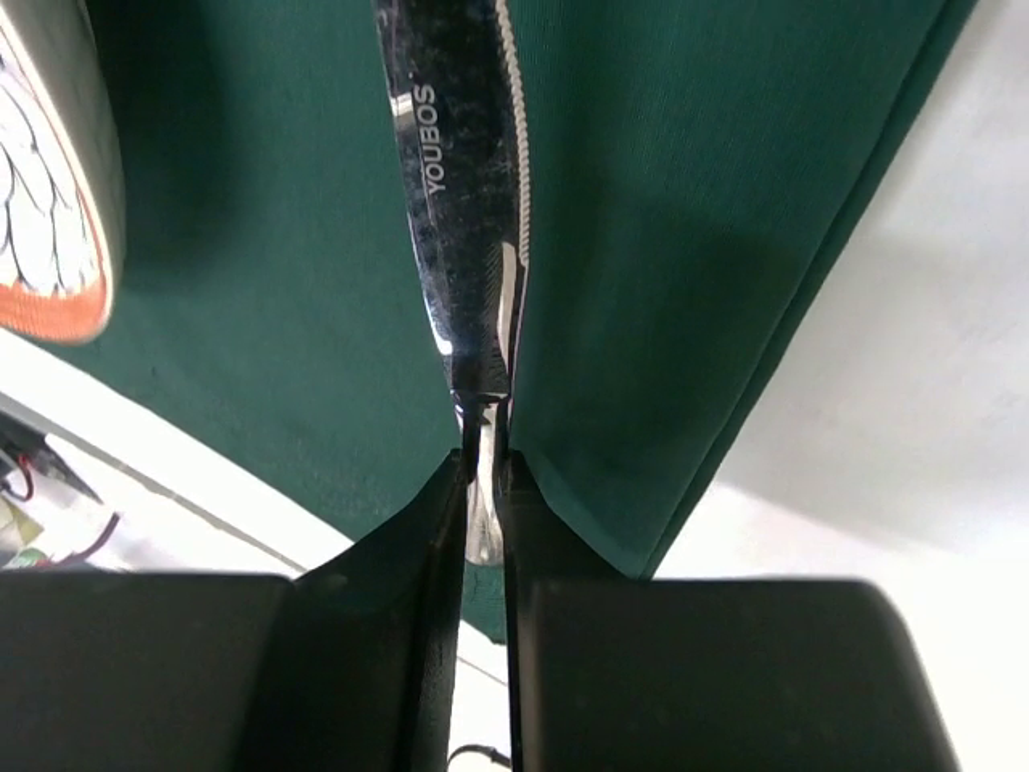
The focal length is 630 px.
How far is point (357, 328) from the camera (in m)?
0.172
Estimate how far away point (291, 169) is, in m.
0.141
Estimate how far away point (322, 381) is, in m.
0.199
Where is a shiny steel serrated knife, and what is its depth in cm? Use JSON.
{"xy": [447, 49], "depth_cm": 6.6}
